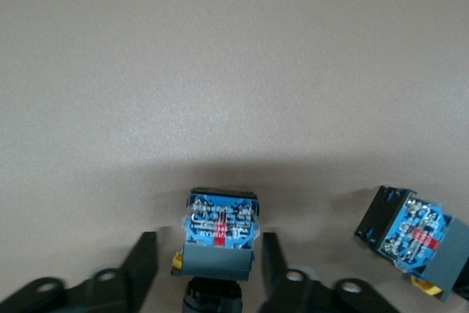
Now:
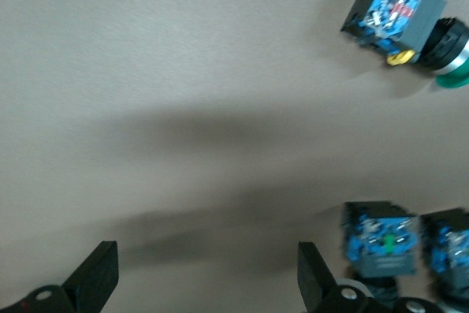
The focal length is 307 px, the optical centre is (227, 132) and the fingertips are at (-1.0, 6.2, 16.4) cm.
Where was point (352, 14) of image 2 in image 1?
[366, 225]
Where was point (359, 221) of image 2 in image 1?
out of view
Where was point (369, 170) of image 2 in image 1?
out of view
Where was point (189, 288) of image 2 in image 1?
out of view
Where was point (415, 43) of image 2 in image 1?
[442, 282]
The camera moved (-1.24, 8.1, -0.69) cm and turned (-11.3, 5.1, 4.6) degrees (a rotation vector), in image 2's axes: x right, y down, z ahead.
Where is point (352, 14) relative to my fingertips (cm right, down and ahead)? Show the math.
In image 1: (366, 225)
Lens distortion: small
With the camera's turn undone = (366, 225) rotated by (11.3, -5.1, -4.6) degrees = (334, 150)
Disparity in y = 150 - 14 = 136 px
Pixels from centre = 150 - 132 = 18 px
Depth = (focal length * move down - pixels from centre * move ahead) / disparity = (307 * 8.1 - 18 * (-0.69)) / 136 = (2486.7 - (-12.42)) / 136 = 2499.12 / 136 = 18.4 cm
Right of the camera ≈ 7.6 cm
Down from the camera ≈ -7.2 cm
From the fingertips = (right, down, depth) - fingertips = (7.6, -7.2, 18.4) - (-1.0, 6.2, 16.4) = (8.6, -13.4, 2.0) cm
Would the fingertips close on that exact spot? no
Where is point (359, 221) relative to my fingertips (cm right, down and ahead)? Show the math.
In image 1: out of view, so can't triangulate
Depth by eye ≈ 19.1 cm
Right of the camera = (x - centre x) * depth / focal length = (359 - 227) * 19.1 / 307 = 8.2 cm
Down from the camera = (y - centre y) * depth / focal length = (221 - 132) * 19.1 / 307 = 5.5 cm
From the fingertips = (right, down, depth) - fingertips = (8.2, 5.5, 19.1) - (-1.0, 6.2, 16.4) = (9.2, -0.7, 2.7) cm
Would the fingertips close on that exact spot? no
